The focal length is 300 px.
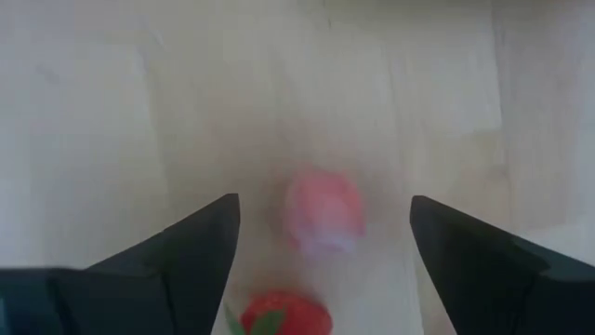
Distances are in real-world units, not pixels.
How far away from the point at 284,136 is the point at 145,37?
62 millimetres

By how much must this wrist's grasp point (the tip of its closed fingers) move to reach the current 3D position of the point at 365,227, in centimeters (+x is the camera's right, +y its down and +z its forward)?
(1.7, 0.6, 1.2)

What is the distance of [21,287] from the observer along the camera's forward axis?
3.4cm

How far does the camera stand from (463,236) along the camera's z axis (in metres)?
0.078

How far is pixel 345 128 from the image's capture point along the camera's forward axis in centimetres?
12.0

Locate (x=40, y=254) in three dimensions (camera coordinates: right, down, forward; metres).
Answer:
(-0.092, 0.031, 0.107)

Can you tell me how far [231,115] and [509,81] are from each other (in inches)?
4.64

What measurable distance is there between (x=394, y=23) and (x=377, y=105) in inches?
1.32

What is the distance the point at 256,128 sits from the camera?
0.116m

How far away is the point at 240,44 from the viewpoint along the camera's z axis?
0.375 feet

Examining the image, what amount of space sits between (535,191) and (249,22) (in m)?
0.140

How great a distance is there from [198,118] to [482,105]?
11.6cm

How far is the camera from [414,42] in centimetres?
12.2

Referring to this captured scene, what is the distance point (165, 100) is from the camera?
0.112m

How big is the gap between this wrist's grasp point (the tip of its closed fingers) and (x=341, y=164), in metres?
0.024

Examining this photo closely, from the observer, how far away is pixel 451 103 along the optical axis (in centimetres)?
12.5

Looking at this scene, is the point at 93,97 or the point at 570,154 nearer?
the point at 93,97

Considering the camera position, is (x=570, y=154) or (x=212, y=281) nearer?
(x=212, y=281)

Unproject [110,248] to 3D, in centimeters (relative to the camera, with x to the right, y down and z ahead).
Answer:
(-6.8, 3.0, 11.0)

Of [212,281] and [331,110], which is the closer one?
[212,281]

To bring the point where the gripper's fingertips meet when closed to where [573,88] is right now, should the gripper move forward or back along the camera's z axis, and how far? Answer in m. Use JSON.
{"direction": "forward", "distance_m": 0.022}

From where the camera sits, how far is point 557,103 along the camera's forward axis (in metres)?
0.131

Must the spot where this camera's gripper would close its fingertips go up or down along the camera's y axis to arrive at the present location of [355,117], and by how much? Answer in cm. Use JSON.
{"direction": "up", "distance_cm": 3.8}

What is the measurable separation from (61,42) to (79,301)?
0.351ft

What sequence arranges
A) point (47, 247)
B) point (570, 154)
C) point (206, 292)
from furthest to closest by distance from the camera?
point (570, 154)
point (47, 247)
point (206, 292)

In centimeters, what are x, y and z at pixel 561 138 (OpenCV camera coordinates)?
(11.6, -1.3, 13.1)

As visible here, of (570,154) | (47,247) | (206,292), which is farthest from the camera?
(570,154)
